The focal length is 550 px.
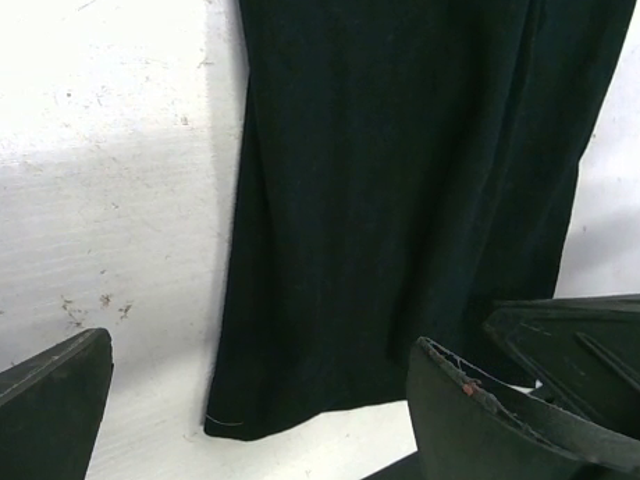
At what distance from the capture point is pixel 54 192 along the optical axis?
0.521 ft

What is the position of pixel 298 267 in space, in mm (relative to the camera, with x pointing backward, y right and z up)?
(-207, -8, -11)

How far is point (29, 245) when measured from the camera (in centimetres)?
15.6

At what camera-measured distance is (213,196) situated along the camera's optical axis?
191 mm

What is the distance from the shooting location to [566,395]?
22.5 centimetres

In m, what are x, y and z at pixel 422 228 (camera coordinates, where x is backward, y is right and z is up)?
(-0.247, 0.045, 0.004)

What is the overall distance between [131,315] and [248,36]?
0.10 meters

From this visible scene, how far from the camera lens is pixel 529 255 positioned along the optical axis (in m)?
0.30

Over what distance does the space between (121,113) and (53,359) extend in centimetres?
8.6

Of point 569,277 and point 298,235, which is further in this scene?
point 569,277

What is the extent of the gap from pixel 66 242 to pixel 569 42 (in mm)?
255

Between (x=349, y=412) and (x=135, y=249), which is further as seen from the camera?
(x=349, y=412)

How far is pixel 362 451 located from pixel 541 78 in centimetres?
20.0

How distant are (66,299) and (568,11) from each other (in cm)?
26.4

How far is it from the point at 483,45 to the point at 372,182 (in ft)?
0.25

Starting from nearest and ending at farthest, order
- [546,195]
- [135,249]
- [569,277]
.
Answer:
1. [135,249]
2. [546,195]
3. [569,277]

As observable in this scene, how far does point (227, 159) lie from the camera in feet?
0.63

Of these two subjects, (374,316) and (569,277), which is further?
(569,277)

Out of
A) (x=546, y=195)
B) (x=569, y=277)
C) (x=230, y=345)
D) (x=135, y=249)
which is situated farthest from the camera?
(x=569, y=277)

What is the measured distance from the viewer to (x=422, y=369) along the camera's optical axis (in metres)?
0.13

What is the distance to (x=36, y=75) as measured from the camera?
0.498ft

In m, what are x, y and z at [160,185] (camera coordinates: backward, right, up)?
(-0.179, -0.053, 0.018)

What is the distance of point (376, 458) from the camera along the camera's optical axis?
0.26 m
